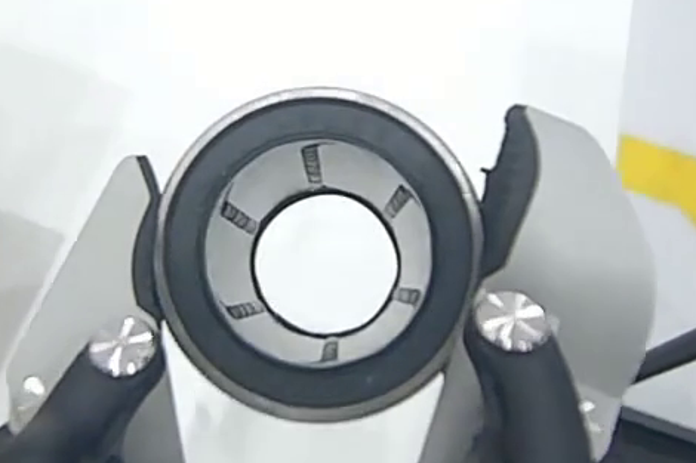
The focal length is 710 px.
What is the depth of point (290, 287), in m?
0.276
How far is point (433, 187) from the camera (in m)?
0.105
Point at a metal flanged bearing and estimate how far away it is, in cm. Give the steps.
Position in the image: (277, 153)
Endpoints: (318, 90), (318, 420)
Apparent span = 420 - 90 = 330 px
Physical span ≈ 4.9 cm
Distance from the camera = focal length × physical span / apparent span = 710 × 4.9 / 330 = 10.5 cm
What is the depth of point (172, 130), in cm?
30.0
